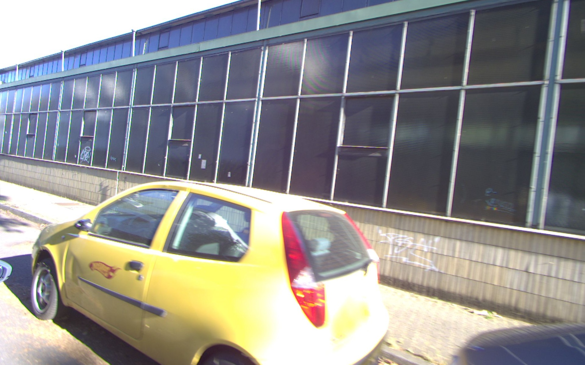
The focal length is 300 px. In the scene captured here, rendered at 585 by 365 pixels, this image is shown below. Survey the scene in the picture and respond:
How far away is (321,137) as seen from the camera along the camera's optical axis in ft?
18.8

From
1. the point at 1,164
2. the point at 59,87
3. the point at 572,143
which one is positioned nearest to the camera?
the point at 572,143

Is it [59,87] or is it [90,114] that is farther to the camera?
[59,87]

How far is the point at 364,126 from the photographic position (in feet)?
17.6

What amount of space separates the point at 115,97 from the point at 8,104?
9695mm

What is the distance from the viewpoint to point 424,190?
4.73 m

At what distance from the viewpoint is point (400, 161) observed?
5.00 m

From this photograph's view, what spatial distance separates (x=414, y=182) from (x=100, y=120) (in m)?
10.3

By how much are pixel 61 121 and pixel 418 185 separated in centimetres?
1342

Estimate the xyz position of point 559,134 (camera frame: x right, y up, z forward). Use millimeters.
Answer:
(3488, 713, 3943)

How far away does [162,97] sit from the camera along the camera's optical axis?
8395 millimetres

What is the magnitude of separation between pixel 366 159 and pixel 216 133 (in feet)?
12.4

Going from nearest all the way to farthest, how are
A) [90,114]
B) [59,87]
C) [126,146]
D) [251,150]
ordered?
1. [251,150]
2. [126,146]
3. [90,114]
4. [59,87]

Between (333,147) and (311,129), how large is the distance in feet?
1.91

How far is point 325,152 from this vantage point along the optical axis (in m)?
5.64

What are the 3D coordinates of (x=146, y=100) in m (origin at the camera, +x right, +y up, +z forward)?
(-4.28, 2.54, 8.75)

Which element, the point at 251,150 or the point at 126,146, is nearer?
the point at 251,150

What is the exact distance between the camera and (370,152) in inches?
205

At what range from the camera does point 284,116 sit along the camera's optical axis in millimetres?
6216

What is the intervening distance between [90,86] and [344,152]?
32.6 ft

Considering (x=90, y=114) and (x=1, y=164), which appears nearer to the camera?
(x=90, y=114)

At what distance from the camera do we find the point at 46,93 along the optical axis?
12570 mm

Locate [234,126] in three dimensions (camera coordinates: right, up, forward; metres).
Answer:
(-1.38, 1.42, 6.98)
